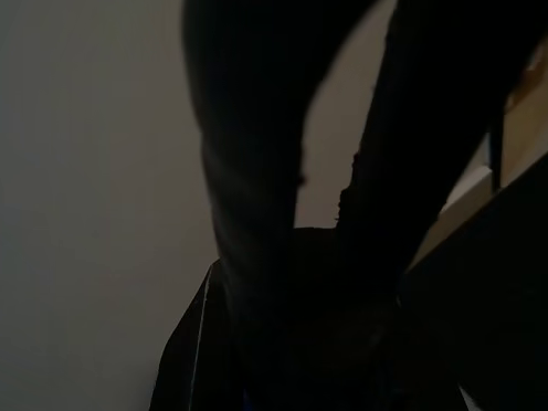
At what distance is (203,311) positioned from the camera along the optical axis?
7.6 cm

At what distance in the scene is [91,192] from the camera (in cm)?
42.0

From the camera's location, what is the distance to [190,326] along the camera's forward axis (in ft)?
0.243

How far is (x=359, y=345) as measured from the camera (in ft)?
0.236

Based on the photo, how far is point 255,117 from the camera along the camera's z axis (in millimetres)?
58

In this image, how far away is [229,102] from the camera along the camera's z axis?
0.189 feet

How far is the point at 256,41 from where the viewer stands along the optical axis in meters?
0.050

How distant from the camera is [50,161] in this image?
1.249ft
